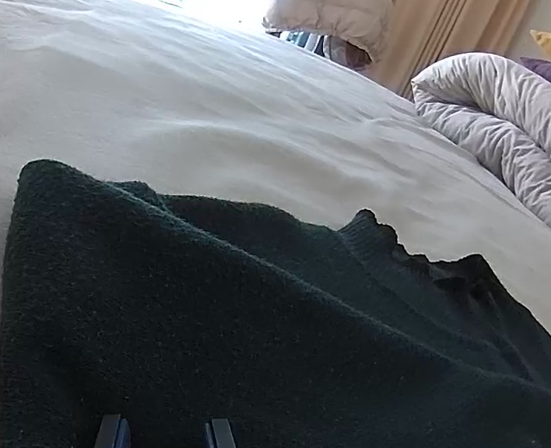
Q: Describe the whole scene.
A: A dark garment lies on a broad, pale sheet that looks like a bed covering. Puffy, light-coloured bedding is bunched up on the right and near the top, with tan curtains behind. The tips of a gripper show at the bottom edge.
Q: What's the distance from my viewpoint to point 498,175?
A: 1173mm
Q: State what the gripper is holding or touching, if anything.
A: Possibly touching the dark fabric; unclear
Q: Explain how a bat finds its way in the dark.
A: Many bats use echolocation, making high-pitched calls and listening for the echoes.
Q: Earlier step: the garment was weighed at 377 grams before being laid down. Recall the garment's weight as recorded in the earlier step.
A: 377 grams
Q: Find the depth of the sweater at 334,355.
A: 160mm
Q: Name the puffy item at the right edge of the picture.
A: A light grey quilted comforter
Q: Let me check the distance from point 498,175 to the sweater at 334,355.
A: 1178mm
